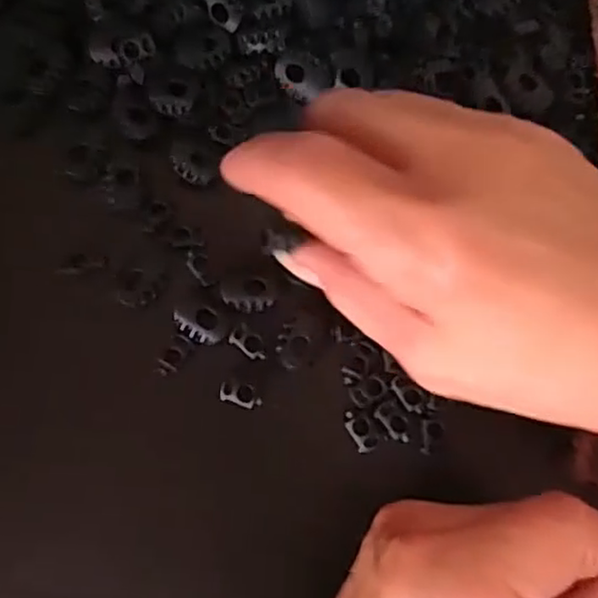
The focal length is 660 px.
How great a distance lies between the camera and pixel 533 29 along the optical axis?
273 millimetres

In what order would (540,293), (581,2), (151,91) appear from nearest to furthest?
(540,293) → (151,91) → (581,2)

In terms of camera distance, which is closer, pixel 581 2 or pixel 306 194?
pixel 306 194

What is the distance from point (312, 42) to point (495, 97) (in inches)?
3.01

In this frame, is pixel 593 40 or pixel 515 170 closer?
pixel 515 170

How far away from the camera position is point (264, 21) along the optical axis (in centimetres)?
25.1

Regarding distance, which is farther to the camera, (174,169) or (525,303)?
(174,169)

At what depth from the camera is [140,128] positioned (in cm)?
24.9

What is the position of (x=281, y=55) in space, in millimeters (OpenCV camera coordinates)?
(-7, -95, 250)

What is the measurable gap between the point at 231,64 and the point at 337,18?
0.148ft

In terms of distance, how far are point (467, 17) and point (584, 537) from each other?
18.8 cm

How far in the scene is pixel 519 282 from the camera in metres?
0.155

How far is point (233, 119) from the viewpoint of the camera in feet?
0.846

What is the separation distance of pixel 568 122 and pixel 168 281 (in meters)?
0.170

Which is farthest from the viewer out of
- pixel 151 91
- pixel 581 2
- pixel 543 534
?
pixel 581 2

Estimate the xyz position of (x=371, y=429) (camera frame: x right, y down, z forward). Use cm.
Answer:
(2.5, 4.6, 24.5)

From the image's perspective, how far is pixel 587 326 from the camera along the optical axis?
160mm

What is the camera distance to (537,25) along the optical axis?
27.3 centimetres

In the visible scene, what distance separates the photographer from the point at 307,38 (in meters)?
0.253

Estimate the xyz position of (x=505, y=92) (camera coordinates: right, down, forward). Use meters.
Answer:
(0.082, -0.083, 0.269)

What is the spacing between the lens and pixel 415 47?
25.9 centimetres

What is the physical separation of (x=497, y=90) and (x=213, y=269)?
134 mm

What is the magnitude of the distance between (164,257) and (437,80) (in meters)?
0.128
